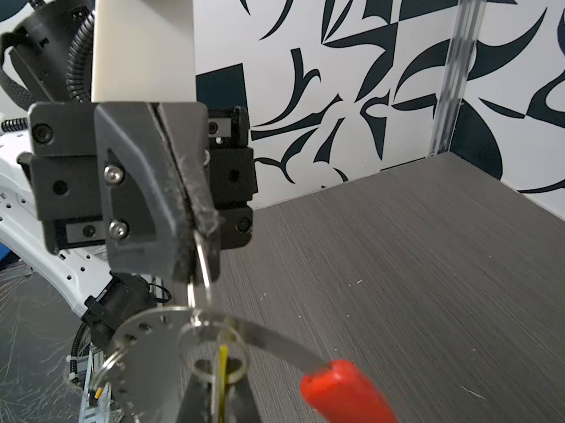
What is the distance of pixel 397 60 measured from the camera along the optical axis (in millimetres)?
738

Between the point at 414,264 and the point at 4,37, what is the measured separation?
2.018ft

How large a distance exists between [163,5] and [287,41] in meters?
0.56

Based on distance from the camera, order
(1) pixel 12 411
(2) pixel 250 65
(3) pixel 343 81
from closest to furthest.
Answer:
(1) pixel 12 411 < (2) pixel 250 65 < (3) pixel 343 81

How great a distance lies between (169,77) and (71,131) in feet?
0.16

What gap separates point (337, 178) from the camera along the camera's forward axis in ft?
2.85

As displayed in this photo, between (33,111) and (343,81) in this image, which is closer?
(33,111)

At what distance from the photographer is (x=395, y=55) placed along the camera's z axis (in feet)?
2.40

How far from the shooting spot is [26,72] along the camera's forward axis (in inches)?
6.32

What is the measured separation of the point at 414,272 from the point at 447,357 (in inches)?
5.37

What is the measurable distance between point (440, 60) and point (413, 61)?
67mm

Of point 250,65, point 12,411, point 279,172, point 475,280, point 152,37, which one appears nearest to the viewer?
point 152,37

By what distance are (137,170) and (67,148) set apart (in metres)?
0.05

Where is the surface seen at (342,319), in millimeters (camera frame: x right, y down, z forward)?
(85, 154, 531)

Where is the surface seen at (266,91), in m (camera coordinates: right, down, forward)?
(-0.039, -0.237, 0.664)

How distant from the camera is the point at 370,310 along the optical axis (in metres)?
0.54

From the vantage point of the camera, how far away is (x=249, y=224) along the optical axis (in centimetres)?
16.4

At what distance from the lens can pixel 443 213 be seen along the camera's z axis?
0.70m

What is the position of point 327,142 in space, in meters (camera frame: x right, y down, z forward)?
(0.098, -0.157, 0.794)

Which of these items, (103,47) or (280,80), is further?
(280,80)

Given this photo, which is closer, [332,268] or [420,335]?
[420,335]

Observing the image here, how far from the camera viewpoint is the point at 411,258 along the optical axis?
0.61 meters

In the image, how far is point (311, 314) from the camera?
53.7 cm
